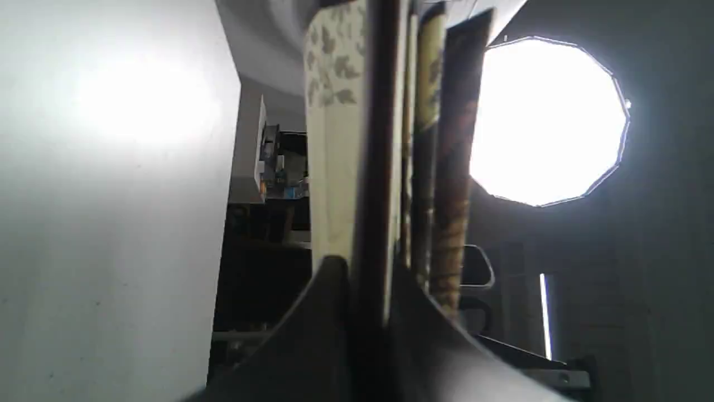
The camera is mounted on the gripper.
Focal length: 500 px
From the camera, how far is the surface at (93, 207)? 0.8 feet
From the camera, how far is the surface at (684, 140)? 11.6 feet
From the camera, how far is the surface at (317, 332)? 0.3 feet
